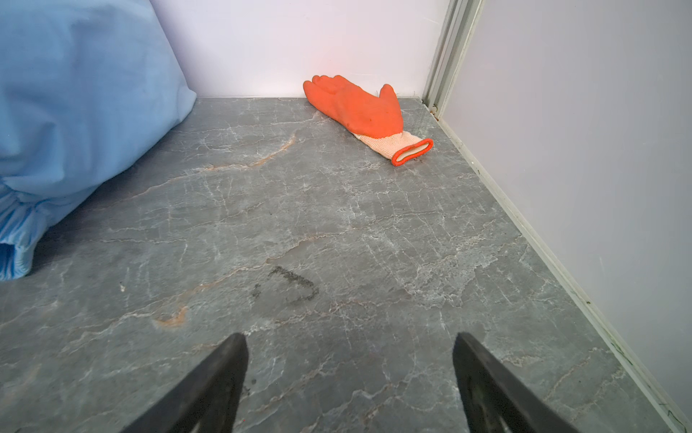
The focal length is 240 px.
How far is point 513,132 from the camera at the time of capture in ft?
1.020

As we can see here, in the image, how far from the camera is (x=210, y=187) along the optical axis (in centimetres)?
24.4

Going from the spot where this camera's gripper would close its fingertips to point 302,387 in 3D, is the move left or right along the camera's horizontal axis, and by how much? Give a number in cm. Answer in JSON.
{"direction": "left", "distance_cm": 2.7}

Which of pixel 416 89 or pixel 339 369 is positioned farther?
pixel 416 89

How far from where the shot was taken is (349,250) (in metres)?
0.214

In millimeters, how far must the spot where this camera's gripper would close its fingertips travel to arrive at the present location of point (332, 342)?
80

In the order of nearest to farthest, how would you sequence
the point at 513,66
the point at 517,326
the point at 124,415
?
the point at 124,415 < the point at 517,326 < the point at 513,66

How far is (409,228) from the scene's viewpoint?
23.5cm

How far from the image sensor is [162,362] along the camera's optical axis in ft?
0.490

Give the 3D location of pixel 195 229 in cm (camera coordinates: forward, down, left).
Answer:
(21.2, 1.7, 13.4)

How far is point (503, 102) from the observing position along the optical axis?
324 mm

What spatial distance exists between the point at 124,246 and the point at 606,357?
0.378 m

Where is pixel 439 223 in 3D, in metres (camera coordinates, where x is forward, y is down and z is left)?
(0.243, 0.014, -0.090)

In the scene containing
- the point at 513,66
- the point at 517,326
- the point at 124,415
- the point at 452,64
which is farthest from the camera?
the point at 452,64

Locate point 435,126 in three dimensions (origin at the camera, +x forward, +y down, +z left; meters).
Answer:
(0.365, -0.116, -0.130)

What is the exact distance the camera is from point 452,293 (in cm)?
19.7

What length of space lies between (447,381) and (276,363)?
0.382ft

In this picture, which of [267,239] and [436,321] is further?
[267,239]

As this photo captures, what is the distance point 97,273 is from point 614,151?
435 mm

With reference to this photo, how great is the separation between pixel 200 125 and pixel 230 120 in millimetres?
36

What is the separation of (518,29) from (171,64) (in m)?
0.426

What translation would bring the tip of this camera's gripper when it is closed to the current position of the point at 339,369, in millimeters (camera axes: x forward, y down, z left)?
(62, 46, 5)

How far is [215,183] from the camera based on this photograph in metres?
0.249

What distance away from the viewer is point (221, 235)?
0.211 metres

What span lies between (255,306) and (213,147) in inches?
7.73

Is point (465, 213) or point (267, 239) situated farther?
point (465, 213)

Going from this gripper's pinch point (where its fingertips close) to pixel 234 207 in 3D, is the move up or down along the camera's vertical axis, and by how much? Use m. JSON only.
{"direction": "up", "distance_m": 0.052}
